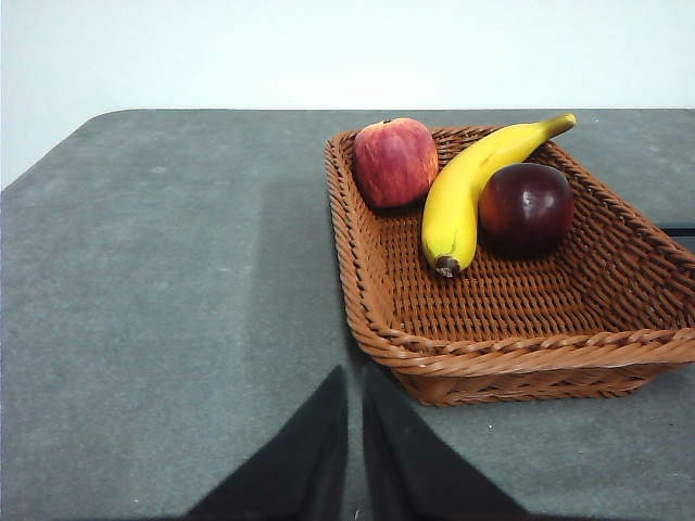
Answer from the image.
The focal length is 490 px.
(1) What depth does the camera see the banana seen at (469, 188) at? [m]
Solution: 0.372 metres
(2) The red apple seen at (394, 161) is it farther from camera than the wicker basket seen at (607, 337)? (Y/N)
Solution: Y
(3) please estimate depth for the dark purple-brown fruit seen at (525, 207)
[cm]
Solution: 33.2 centimetres
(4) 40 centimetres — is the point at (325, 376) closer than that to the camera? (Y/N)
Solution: Y
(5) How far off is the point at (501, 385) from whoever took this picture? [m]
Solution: 0.243 metres
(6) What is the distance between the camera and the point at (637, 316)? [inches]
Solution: 11.3 inches
